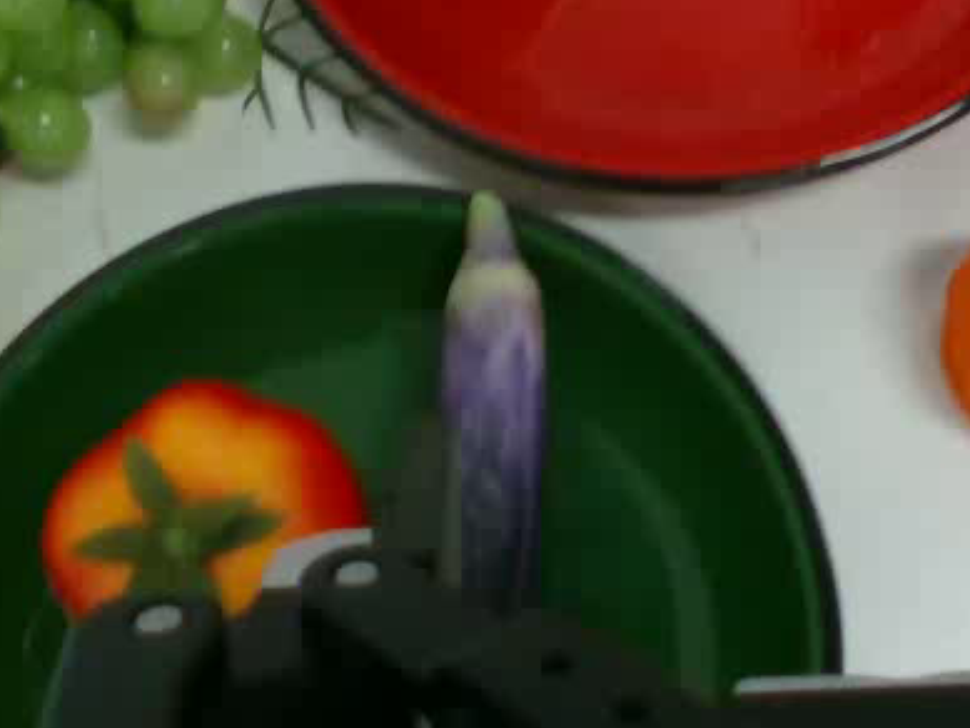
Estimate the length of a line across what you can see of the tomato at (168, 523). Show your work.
Real size: about 6.7 cm
Endpoints: (57, 601), (314, 421)
Apparent size = sqrt((314 - 57)^2 + (601 - 421)^2) = 314 px
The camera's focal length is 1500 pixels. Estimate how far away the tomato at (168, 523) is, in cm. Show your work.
Distance from the camera = focal length * real size / apparent size = 1500 * 6.7 / 314 = 32.0 cm
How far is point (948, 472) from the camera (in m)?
0.370
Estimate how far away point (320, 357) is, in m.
0.382
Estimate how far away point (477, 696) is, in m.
0.111
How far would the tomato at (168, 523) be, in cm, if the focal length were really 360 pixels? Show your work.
Distance from the camera = focal length * real size / apparent size = 360 * 6.7 / 314 = 7.7 cm
